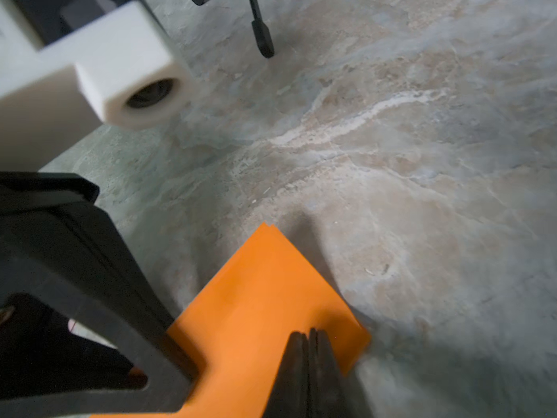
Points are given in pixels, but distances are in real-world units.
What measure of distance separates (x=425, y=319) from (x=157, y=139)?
0.722 ft

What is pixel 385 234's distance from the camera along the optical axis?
4.08 inches

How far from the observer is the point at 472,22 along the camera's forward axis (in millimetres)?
128

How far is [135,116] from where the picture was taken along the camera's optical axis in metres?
0.10

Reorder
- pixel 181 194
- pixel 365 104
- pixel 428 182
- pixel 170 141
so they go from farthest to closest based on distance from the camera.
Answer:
pixel 170 141 → pixel 181 194 → pixel 365 104 → pixel 428 182

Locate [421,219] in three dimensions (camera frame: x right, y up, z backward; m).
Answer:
(0.056, -0.004, -0.099)

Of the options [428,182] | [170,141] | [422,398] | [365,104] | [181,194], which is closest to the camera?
[422,398]

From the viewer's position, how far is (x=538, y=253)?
7.8cm

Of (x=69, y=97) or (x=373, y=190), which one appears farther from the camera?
(x=373, y=190)

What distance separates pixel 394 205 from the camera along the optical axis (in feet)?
0.35

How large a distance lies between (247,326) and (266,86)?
14.6cm

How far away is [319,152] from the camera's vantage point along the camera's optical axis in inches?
5.43

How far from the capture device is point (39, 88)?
0.09m

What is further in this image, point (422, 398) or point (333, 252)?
point (333, 252)

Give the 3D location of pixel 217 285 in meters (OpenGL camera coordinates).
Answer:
(-0.025, -0.030, -0.115)

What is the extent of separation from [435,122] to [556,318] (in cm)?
8.0

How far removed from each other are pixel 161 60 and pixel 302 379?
0.325 ft

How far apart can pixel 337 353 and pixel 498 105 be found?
0.11 metres

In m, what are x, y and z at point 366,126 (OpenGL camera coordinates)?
(0.045, 0.039, -0.131)

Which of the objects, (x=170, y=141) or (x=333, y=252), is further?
(x=170, y=141)

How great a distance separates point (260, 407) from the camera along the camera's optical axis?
0.324 feet

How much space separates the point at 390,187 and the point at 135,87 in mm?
100

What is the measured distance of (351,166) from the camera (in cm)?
12.5
